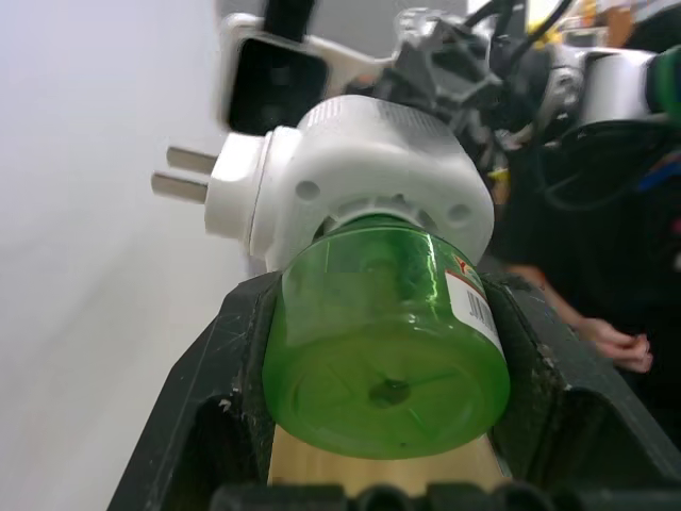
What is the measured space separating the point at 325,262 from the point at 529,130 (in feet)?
0.79

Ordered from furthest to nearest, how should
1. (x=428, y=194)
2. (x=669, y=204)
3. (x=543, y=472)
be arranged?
(x=669, y=204) → (x=428, y=194) → (x=543, y=472)

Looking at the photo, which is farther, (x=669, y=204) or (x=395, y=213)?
(x=669, y=204)

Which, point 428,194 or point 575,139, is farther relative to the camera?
point 575,139

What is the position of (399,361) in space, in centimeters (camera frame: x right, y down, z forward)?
(1.0, 1.8, 6.8)

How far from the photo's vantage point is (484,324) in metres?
0.07

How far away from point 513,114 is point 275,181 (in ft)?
0.64

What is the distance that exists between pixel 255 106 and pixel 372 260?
0.12 meters

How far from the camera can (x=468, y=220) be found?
0.361ft

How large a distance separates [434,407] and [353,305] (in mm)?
25

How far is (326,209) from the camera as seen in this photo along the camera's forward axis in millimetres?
105

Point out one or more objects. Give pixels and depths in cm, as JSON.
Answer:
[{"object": "bottle", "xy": [384, 342], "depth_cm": 6.5}]

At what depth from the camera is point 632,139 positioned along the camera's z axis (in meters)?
0.26

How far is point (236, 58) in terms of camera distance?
0.16 metres

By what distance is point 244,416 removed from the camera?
0.202 ft

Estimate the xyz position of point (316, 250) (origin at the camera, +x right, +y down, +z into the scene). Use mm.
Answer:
(-4, -1, 83)

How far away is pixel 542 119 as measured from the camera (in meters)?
0.26

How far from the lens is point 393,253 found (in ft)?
0.25
